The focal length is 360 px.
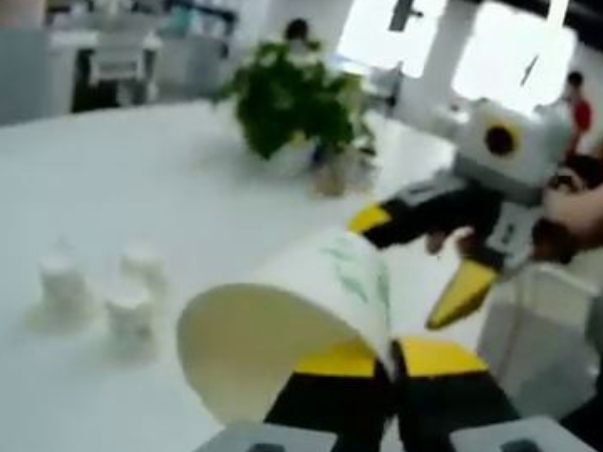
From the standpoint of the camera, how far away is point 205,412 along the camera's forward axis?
13.12 inches

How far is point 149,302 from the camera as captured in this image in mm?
352

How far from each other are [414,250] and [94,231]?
0.61m

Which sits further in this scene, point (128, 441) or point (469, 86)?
point (469, 86)

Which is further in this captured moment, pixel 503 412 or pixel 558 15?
pixel 558 15

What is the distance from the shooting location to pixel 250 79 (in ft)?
2.46

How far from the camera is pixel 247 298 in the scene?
97 millimetres

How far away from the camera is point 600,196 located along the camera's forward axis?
0.807 ft

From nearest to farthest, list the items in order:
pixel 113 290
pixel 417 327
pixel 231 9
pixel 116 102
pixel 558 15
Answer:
pixel 113 290
pixel 417 327
pixel 116 102
pixel 558 15
pixel 231 9

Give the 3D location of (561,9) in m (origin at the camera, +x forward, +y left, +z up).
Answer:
(2.896, -3.075, 2.660)

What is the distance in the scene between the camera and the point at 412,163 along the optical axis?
50.17 inches

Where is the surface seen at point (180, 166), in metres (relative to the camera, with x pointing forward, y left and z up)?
(0.811, 0.294, 0.132)

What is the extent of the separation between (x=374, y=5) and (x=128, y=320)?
19.854 ft

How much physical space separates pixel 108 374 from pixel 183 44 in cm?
294.4

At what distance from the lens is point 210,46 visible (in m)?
2.83

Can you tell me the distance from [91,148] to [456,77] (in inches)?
207.78

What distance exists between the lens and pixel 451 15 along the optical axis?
4475mm

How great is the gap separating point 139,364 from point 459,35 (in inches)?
225.89

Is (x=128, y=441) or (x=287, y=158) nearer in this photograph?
(x=128, y=441)

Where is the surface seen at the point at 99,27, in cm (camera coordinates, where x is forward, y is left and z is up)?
(222.0, 173.8, 147.0)

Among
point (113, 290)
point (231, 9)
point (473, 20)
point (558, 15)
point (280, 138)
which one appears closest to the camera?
point (113, 290)

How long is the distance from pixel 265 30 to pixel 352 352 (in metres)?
6.92

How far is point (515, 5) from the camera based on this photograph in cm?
388.7
